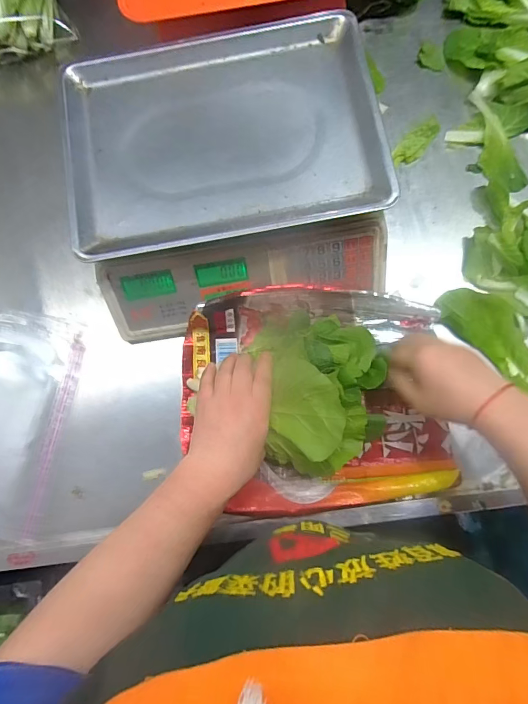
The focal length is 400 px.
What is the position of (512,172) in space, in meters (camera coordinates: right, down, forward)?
(0.318, -0.229, 0.504)

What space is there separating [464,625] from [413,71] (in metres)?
0.639

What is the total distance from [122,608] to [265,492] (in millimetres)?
188

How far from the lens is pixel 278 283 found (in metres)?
0.462

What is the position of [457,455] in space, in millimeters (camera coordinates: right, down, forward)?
(230, 123, 469)

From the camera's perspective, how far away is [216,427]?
389 millimetres

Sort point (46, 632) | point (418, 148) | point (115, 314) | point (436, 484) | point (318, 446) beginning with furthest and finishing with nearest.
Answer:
1. point (418, 148)
2. point (115, 314)
3. point (436, 484)
4. point (318, 446)
5. point (46, 632)

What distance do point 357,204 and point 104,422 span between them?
388mm

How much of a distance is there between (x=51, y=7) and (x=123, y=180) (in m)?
0.346

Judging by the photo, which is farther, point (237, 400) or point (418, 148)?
point (418, 148)

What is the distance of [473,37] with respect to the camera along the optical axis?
545 millimetres

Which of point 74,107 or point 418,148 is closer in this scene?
point 74,107

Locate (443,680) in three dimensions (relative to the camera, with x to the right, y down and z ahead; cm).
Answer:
(7.6, 14.0, 16.7)

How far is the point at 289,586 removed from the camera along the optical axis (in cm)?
22.8

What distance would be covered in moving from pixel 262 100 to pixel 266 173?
3.47 inches

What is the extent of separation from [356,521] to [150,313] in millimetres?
334

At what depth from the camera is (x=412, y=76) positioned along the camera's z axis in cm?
54.4

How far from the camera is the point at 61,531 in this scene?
0.464 meters

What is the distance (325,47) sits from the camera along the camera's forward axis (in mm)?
441

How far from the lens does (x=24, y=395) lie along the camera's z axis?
19.58 inches

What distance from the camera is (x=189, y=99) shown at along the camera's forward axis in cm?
45.1

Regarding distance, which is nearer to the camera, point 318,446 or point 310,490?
point 318,446

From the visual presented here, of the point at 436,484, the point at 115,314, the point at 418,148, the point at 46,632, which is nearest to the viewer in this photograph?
the point at 46,632
